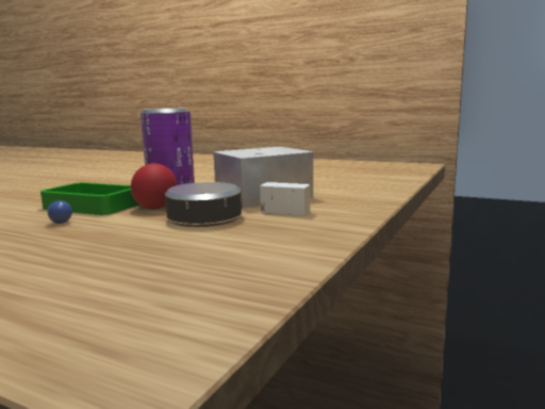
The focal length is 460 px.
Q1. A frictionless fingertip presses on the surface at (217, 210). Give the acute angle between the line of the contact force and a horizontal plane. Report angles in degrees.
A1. Approx. 0°.

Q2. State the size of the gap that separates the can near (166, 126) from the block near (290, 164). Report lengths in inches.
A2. Approx. 1.1 inches.

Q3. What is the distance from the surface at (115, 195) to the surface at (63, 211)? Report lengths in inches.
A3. Approx. 2.7 inches.

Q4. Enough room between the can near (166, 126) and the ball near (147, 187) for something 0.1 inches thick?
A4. Yes.

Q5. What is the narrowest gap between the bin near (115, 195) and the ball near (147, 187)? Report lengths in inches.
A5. Approx. 0.2 inches.

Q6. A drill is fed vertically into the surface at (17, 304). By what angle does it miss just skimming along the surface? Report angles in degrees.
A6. Approx. 90°.

